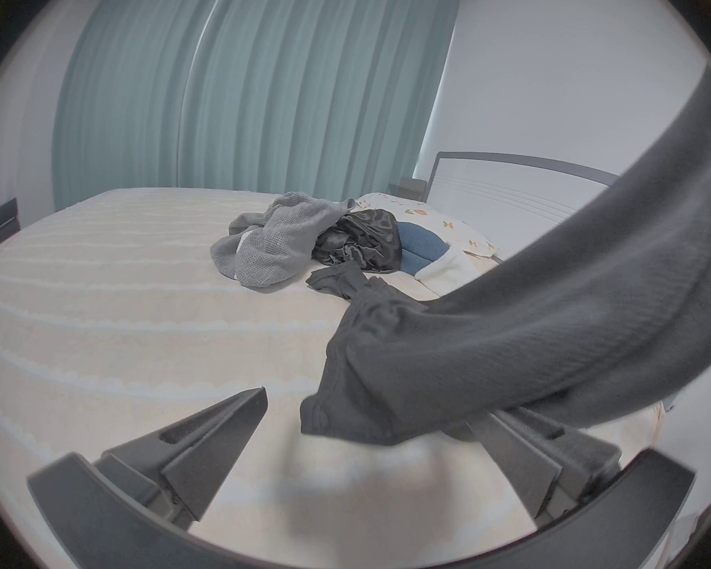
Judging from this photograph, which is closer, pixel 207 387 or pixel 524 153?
pixel 207 387

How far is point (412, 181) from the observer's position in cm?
139.3

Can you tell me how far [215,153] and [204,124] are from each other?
0.223m

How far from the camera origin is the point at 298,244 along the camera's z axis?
297 millimetres

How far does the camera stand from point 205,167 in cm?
110.6

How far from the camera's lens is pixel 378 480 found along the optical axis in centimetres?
10.6

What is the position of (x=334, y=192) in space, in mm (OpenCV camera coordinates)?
(-149, -660, 1417)

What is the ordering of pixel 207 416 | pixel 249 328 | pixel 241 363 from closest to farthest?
1. pixel 207 416
2. pixel 241 363
3. pixel 249 328

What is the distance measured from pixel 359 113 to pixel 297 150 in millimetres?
493

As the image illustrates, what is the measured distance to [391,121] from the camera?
4.095 ft

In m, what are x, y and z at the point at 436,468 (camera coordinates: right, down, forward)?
(0.060, 0.137, 0.116)

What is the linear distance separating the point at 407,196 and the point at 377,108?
0.668 meters

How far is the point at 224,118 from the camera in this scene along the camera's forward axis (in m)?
0.982

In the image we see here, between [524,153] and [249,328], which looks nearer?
[249,328]

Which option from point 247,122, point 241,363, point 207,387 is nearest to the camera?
point 207,387

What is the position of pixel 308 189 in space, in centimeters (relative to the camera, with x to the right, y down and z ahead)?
(-33.3, -66.7, 136.5)

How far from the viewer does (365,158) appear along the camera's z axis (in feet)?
4.469

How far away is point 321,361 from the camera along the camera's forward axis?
0.191 metres

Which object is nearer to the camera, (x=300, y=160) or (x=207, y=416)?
(x=207, y=416)

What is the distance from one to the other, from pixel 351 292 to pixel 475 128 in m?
1.197

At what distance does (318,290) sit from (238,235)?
0.174 metres

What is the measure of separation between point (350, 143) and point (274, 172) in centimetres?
55.0

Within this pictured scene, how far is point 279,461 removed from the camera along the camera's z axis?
10.6 cm
